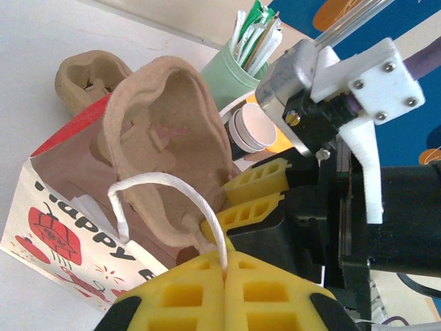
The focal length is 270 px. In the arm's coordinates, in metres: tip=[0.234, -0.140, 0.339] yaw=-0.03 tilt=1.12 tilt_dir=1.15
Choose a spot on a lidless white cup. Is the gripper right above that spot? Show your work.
Lidless white cup: pixel (251, 127)
Going straight down, the gripper lands at: (55, 308)
Gap right in the image ≈ 0.208 m
Gap up in the image ≈ 0.277 m
Image right, in the arm's axes = (cos(yaw), sin(yaw)) = (cos(-0.03), sin(-0.03)) = (1.000, -0.030)
Image up, in the arm's axes = (-sin(yaw), cos(yaw)) = (0.030, 1.000)
Move = gap right · image right + gap up · image up = 0.208 · (1.000, -0.030) + 0.277 · (0.030, 1.000) = (0.216, 0.271) m
New position = tip + move = (0.234, -0.140) + (0.216, 0.271) = (0.450, 0.131) m
Distance to move = √(0.216² + 0.271²) = 0.347 m
Lined up (within 0.02 m)? 0.347 ≥ 0.02, so no
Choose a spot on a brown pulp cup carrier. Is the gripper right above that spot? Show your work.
Brown pulp cup carrier: pixel (165, 131)
Going straight down, the gripper lands at: (55, 308)
Gap right in the image ≈ 0.005 m
Gap up in the image ≈ 0.107 m
Image right, in the arm's axes = (cos(yaw), sin(yaw)) = (cos(-0.03), sin(-0.03)) = (1.000, -0.030)
Image up, in the arm's axes = (-sin(yaw), cos(yaw)) = (0.030, 1.000)
Move = gap right · image right + gap up · image up = 0.005 · (1.000, -0.030) + 0.107 · (0.030, 1.000) = (0.008, 0.107) m
New position = tip + move = (0.234, -0.140) + (0.008, 0.107) = (0.242, -0.033) m
Distance to move = √(0.008² + 0.107²) = 0.107 m
Lined up (within 0.02 m)? 0.107 ≥ 0.02, so no
